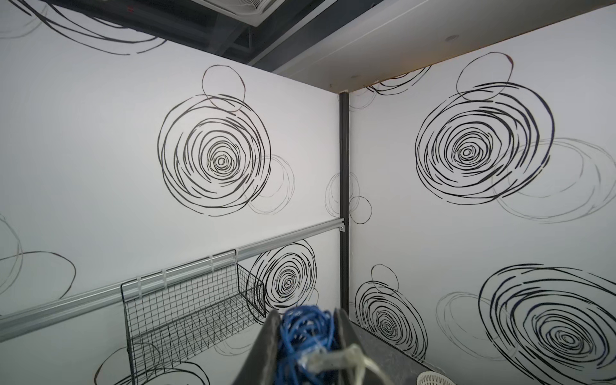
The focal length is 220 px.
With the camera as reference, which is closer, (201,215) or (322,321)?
(322,321)

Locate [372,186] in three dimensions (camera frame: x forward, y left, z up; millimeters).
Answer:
(890, -274, 34)

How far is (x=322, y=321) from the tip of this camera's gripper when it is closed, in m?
0.01

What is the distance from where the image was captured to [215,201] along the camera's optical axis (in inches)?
24.21

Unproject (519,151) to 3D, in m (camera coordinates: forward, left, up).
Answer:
(0.559, -0.554, 0.106)

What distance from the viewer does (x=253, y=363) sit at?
6.4 cm

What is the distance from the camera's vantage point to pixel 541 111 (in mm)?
523

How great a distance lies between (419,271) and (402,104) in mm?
566

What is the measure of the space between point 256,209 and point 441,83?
694 mm

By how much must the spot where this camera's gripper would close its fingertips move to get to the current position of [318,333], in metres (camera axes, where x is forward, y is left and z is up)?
(-0.014, -0.005, 0.002)

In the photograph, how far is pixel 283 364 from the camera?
7.6 cm

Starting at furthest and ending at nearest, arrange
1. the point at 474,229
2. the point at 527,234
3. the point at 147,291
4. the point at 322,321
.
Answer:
1. the point at 474,229
2. the point at 527,234
3. the point at 147,291
4. the point at 322,321

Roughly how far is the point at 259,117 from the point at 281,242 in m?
0.40

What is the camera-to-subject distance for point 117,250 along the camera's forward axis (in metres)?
0.48

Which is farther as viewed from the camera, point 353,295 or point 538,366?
point 353,295

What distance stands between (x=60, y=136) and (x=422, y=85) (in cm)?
93.7

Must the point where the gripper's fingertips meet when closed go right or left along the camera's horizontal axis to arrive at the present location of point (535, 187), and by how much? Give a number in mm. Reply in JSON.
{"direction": "right", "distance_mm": 580}

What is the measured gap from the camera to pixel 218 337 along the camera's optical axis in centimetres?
66.0

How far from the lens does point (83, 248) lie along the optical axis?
449 mm

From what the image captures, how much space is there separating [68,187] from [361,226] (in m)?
0.90

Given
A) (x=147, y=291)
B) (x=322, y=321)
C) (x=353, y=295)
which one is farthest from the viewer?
(x=353, y=295)

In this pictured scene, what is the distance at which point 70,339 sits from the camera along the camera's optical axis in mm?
452

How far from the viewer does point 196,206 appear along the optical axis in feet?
1.92

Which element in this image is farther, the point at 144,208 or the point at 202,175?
the point at 202,175

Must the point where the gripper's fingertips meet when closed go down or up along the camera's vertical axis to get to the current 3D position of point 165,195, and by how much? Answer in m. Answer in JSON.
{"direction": "up", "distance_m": 0.049}

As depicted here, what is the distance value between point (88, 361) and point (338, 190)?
2.896 feet

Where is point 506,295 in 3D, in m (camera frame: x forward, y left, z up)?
(0.604, -0.563, -0.263)
